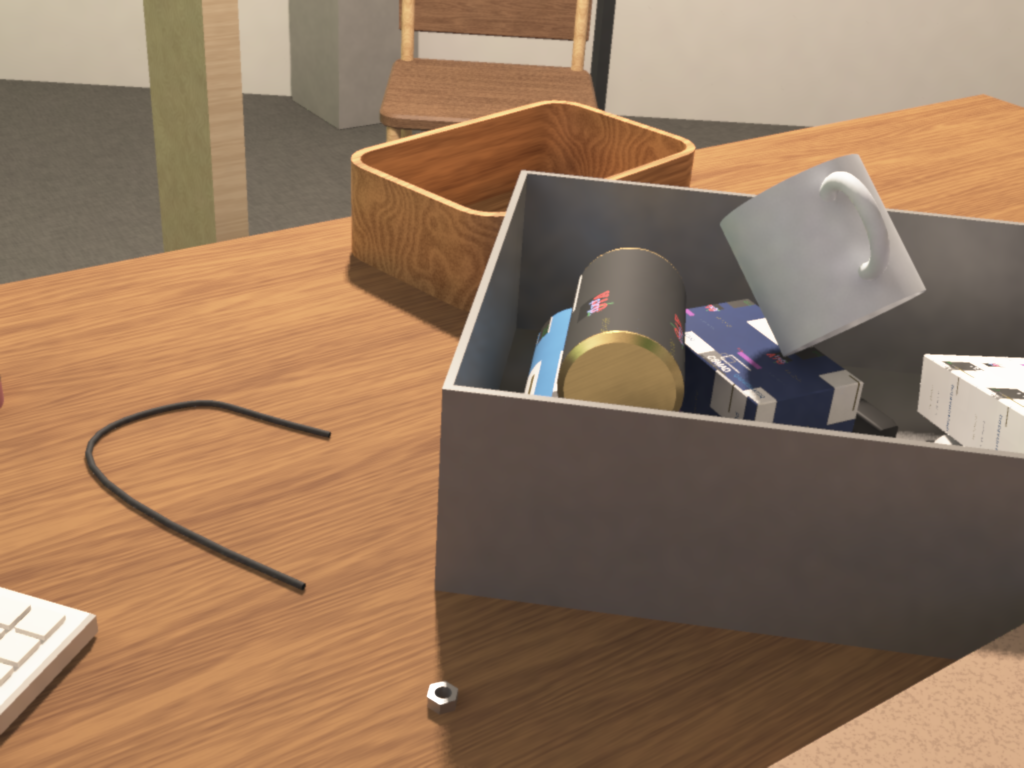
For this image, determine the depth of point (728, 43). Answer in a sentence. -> That's 391.3 centimeters.
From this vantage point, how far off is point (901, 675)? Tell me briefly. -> 60.8 centimeters.
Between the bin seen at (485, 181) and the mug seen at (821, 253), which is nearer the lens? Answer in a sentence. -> The mug is in front.
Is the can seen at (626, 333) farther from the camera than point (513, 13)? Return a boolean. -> False
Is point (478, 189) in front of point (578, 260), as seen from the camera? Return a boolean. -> False
